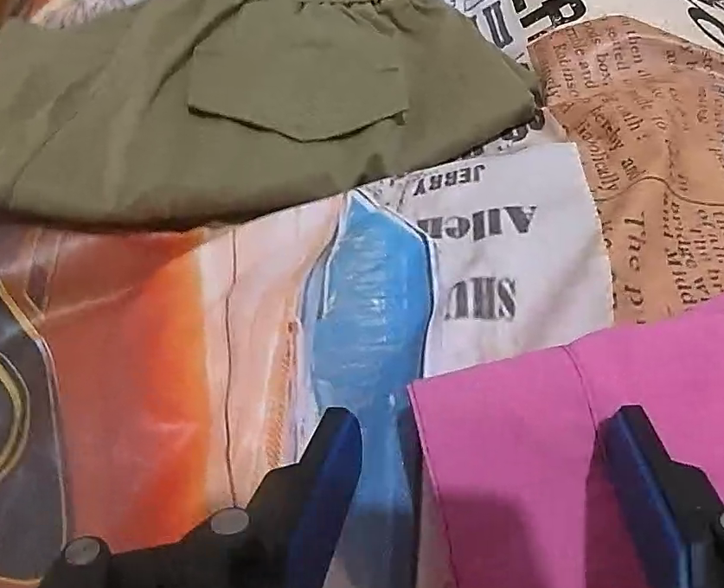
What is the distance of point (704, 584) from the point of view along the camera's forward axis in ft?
0.183

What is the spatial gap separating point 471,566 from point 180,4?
30.4 centimetres

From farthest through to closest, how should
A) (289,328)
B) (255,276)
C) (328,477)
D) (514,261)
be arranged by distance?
1. (255,276)
2. (289,328)
3. (514,261)
4. (328,477)

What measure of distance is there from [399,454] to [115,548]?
113 millimetres

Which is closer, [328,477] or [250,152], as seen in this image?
[328,477]

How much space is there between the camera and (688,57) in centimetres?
23.7

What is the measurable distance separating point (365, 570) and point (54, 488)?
5.03 inches

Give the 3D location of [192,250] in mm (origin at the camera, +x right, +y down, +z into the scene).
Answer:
(-79, -19, 236)

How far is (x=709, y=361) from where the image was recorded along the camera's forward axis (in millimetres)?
116

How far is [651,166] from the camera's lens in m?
0.184

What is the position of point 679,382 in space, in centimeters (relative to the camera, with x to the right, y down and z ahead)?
(7.7, 2.3, 11.4)

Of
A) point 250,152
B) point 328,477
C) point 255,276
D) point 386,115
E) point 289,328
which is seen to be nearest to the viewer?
point 328,477

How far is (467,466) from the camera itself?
0.109 metres

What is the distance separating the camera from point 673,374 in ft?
0.377

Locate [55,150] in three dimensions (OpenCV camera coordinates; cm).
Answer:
(-15.0, -6.5, 21.8)

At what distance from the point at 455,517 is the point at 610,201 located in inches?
5.27

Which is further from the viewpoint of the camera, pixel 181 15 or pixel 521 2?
pixel 521 2

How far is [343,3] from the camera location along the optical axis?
30.7 cm

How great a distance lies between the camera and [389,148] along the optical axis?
0.876 feet

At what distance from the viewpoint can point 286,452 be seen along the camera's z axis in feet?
0.565

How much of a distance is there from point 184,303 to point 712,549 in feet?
0.679

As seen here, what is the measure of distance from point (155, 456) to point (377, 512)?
92 mm

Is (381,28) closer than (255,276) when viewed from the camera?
No
